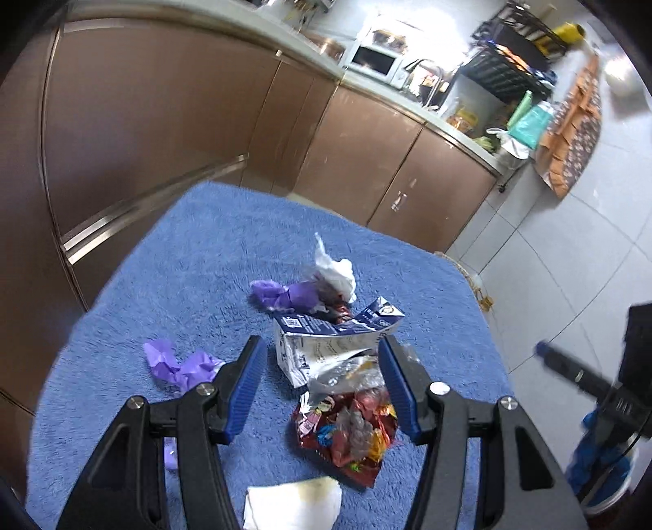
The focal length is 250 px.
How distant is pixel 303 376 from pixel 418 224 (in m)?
1.19

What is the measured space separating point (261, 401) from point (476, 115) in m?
1.82

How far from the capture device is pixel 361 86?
35.32 inches

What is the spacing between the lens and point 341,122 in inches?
40.12

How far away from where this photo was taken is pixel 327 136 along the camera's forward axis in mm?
1075

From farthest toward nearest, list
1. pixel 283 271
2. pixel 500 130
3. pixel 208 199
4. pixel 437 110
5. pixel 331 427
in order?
1. pixel 437 110
2. pixel 500 130
3. pixel 208 199
4. pixel 283 271
5. pixel 331 427

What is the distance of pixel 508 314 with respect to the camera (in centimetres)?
74.2

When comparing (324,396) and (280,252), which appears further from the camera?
(280,252)

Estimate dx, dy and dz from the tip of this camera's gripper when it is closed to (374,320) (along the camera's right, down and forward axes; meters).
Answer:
(0.049, 0.008, 0.096)

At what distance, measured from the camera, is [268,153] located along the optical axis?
0.77 m

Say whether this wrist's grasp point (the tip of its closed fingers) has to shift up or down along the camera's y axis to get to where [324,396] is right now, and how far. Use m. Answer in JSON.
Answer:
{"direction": "down", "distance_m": 0.056}

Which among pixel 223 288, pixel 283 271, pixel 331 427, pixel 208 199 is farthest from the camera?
pixel 208 199

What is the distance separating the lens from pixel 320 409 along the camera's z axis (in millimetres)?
168

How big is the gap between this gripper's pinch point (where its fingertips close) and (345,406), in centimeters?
6.9

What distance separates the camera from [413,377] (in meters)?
0.08

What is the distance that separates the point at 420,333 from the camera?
304 millimetres

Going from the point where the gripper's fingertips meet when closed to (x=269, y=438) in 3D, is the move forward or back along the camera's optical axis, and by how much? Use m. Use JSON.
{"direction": "forward", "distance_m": 0.024}

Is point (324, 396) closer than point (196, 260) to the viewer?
Yes

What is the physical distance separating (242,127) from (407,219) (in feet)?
3.06

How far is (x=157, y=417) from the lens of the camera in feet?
0.20

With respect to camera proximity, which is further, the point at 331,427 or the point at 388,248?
the point at 388,248

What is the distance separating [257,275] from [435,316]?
25.9 centimetres

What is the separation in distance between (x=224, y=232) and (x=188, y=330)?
0.473 feet

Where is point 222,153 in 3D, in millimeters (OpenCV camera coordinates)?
(-241, -289, 521)

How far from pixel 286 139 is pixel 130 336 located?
872 mm

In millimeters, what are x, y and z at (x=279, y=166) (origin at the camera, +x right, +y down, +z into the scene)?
(-172, -430, 929)

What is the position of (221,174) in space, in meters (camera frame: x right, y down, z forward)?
(-0.258, -0.254, 0.570)
